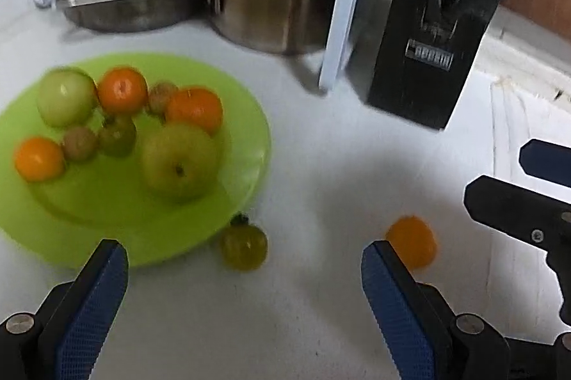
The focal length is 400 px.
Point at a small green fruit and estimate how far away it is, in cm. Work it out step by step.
Position in the image: (244, 247)
Opposite edges: (224, 228), (261, 264)
Span in pixels = sqrt((261 - 224)^2 + (264 - 228)^2) = 52 px
Physical span: about 3.0 cm
Distance = focal length * physical span / span in pixels = 400 * 3.0 / 52 = 23.1 cm
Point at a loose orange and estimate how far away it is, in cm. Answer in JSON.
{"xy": [411, 241], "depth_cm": 22.2}
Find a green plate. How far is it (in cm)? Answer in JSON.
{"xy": [95, 214], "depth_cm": 24.2}
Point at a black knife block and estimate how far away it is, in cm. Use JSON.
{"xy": [447, 16], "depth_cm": 28.0}
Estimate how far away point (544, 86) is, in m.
0.408
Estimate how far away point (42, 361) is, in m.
0.064
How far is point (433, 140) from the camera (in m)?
0.332
